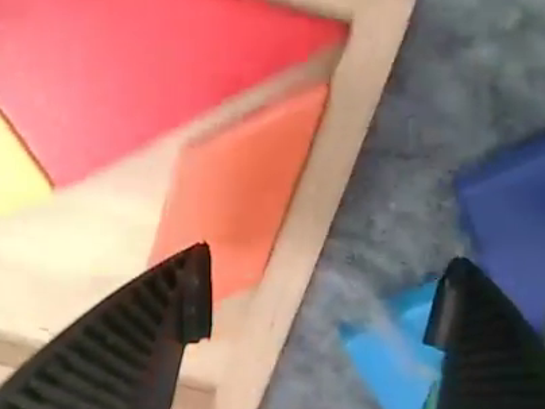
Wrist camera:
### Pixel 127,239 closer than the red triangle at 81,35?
No

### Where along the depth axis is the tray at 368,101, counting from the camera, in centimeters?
The depth is 12.4 centimeters.

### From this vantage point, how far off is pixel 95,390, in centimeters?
It's about 8.7 centimeters away.

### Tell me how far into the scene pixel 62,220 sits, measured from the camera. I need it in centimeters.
It's 14.1 centimeters away.

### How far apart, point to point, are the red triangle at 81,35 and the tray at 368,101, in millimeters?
The distance is about 59 millimeters.

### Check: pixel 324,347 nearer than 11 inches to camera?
Yes

